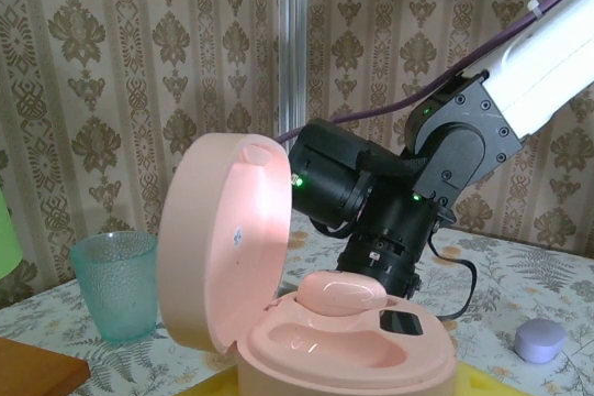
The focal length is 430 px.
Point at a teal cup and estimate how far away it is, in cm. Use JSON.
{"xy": [113, 263], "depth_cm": 38.1}
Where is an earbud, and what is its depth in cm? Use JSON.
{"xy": [333, 294], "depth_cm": 8.3}
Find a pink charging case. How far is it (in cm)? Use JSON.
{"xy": [345, 395], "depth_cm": 5.9}
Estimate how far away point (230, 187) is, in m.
0.083
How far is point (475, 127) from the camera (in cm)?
28.5
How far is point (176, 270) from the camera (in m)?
0.063
